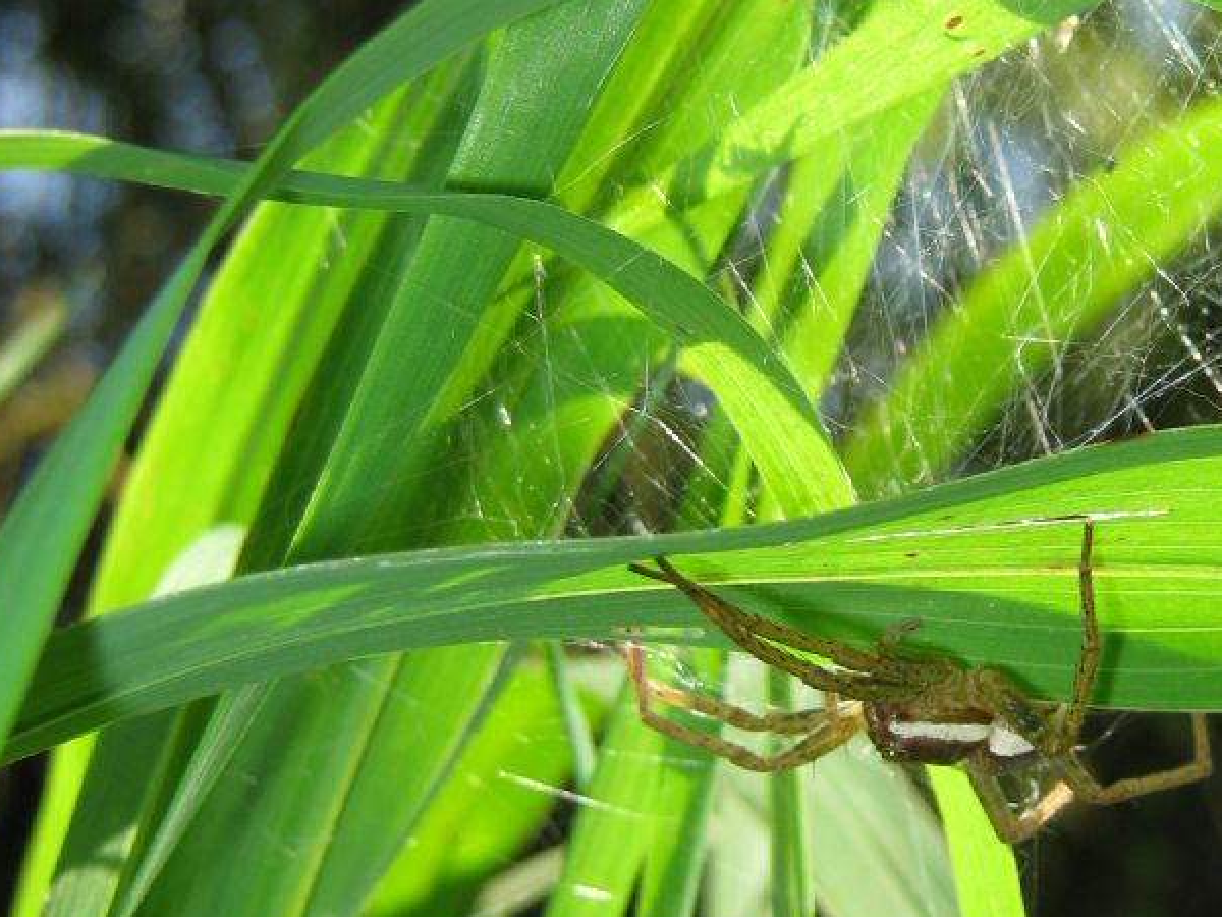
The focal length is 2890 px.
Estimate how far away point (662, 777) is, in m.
0.281
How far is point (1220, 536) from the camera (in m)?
0.220
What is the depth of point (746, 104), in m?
0.237
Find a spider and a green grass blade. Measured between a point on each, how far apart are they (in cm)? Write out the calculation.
Spider: at (907, 708), depth: about 25.0 cm
Green grass blade: at (988, 587), depth: about 22.1 cm
Difference in the image plane: about 1.4 cm
Depth difference = 25.0 - 22.1 = 2.9 cm
Total distance = sqrt(difference in the image plane^2 + depth difference^2) = sqrt(1.4^2 + 2.9^2) = 3.2 cm
